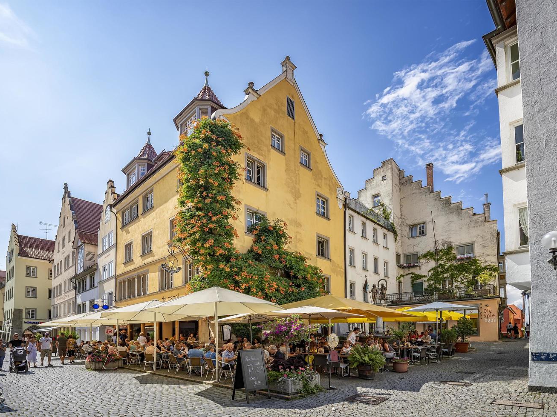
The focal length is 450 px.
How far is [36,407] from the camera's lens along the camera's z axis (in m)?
10.2

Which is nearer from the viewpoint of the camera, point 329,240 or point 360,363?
point 360,363

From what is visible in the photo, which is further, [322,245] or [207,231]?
[322,245]

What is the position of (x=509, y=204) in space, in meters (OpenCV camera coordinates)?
(7.26, -0.11, 14.20)

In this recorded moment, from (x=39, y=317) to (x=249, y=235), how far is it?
4646 centimetres

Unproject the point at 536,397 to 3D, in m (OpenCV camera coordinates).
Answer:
(5.94, 4.36, 10.39)

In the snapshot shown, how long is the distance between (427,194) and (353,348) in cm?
2999

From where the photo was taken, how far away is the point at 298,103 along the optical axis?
94.0 feet

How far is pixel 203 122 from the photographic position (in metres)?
21.4

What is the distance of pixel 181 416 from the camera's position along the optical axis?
29.7ft

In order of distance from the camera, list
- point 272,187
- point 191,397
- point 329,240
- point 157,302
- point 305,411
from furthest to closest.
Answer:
point 329,240 > point 272,187 > point 157,302 > point 191,397 > point 305,411

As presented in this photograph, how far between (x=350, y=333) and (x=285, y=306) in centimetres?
293

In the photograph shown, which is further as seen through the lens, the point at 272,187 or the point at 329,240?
the point at 329,240

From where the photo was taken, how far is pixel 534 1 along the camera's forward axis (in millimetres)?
12843

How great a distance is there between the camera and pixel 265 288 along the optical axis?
2077cm

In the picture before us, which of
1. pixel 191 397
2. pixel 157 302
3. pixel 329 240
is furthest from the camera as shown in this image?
pixel 329 240

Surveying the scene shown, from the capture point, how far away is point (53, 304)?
169 ft

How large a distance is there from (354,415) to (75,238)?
4022cm

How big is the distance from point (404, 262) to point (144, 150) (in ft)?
82.3

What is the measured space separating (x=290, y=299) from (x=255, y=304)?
8995 millimetres

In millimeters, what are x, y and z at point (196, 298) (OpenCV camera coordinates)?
(-2444, 2676, 13297)

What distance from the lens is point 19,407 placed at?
405 inches

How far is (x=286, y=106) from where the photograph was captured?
2734cm
